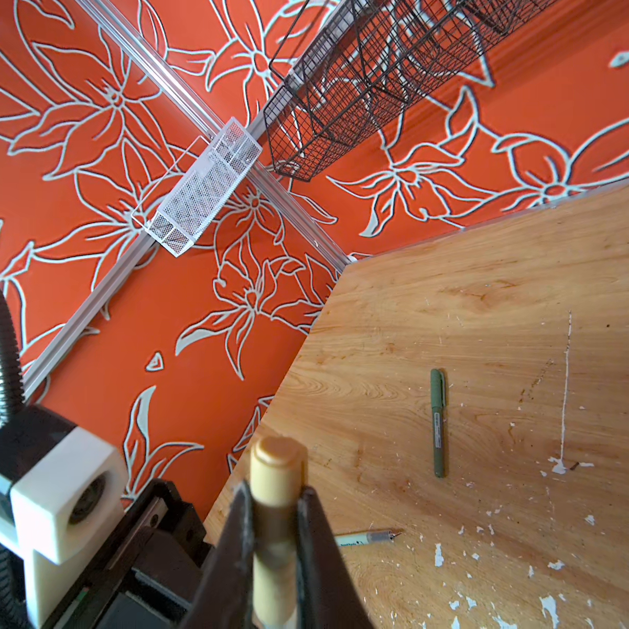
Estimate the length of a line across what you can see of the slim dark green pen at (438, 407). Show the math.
True size ~ 13.2 cm
Opposite edges: (438, 369), (438, 477)
Apparent size = 477 - 369 = 108 px
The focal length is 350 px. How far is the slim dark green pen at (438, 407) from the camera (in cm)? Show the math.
Distance from the camera = focal length * true size / apparent size = 350 * 13.2 / 108 = 42.8 cm
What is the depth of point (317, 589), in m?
0.062
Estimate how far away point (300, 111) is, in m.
0.669
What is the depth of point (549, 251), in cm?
47.6
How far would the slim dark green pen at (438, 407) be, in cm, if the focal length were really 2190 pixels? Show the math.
Distance from the camera = focal length * true size / apparent size = 2190 * 13.2 / 108 = 267.7 cm
